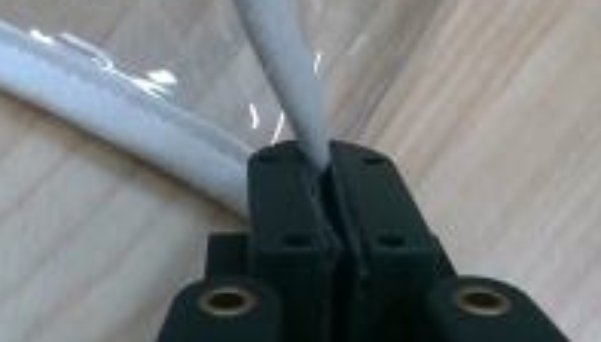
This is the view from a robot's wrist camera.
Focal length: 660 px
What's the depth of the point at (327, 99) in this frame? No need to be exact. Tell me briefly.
Depth: 13 cm.
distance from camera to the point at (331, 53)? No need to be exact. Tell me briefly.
Approximately 14 cm.
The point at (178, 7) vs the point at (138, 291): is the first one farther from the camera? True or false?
true
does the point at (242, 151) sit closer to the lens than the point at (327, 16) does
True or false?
true
